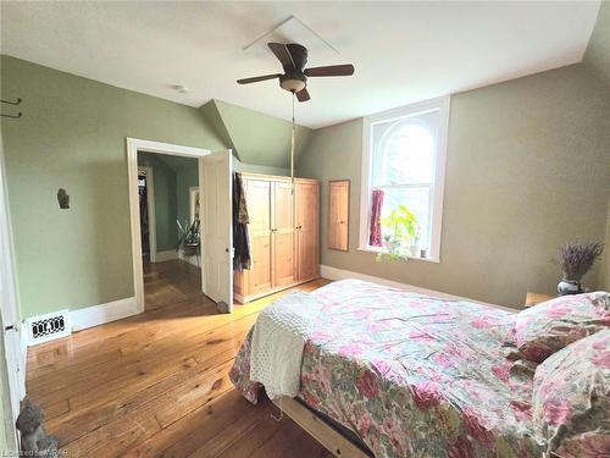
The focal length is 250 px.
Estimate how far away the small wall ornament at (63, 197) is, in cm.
241.4
